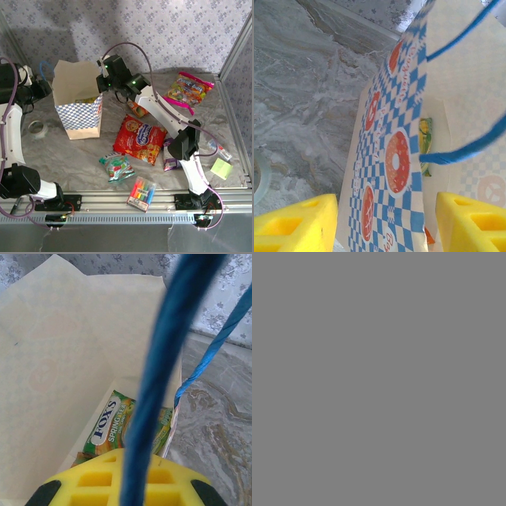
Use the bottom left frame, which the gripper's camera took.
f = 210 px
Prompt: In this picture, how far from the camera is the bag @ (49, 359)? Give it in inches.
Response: Around 10.9 inches.

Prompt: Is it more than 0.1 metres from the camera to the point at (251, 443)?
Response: Yes.

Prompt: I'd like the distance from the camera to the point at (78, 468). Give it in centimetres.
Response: Around 7.1 centimetres.

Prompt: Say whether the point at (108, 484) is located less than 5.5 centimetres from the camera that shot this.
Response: No.

